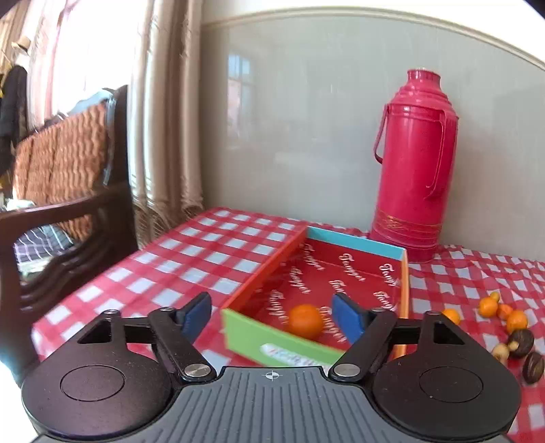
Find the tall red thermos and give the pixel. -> (412, 167)
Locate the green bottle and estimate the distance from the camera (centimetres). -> The camera can't see the green bottle from here.
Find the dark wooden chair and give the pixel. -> (68, 218)
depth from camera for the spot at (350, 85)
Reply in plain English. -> 49.4 centimeters or so.
